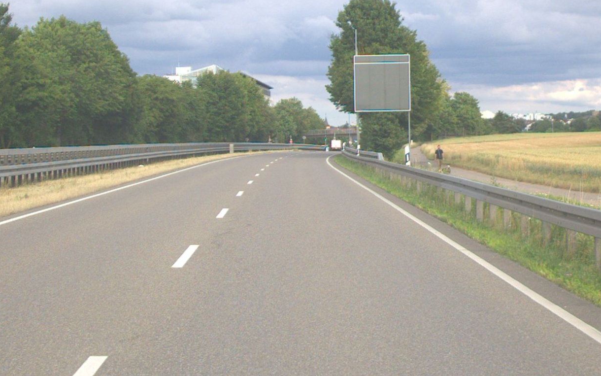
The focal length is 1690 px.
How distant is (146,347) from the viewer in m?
12.2

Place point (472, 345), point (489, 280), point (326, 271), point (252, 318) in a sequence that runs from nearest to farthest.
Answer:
point (472, 345)
point (252, 318)
point (489, 280)
point (326, 271)

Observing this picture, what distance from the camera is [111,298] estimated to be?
1589 cm

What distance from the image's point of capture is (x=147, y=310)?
14.9m

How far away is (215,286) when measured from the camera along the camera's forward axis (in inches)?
684

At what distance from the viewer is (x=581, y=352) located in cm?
1209

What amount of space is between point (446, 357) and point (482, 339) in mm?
1177

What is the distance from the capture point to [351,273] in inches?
742

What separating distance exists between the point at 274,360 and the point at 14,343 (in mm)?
2025

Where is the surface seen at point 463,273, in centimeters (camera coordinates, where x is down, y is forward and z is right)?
(96, 1912, 184)

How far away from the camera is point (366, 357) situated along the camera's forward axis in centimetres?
1174

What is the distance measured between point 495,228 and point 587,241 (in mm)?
7058

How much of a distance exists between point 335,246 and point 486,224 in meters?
6.39

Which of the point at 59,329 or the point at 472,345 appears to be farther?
the point at 59,329

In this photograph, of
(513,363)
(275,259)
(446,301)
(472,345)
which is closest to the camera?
(513,363)

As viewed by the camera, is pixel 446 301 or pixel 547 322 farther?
pixel 446 301

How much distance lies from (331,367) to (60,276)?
25.8ft

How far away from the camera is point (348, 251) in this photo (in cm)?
2240

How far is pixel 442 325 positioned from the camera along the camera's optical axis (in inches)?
541

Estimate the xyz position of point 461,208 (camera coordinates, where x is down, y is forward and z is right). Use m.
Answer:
(0.41, 33.66, 3.21)

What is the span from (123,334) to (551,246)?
10311mm

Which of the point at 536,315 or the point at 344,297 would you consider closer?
the point at 536,315

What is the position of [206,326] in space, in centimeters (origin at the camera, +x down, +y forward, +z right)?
(111, 1364, -76)
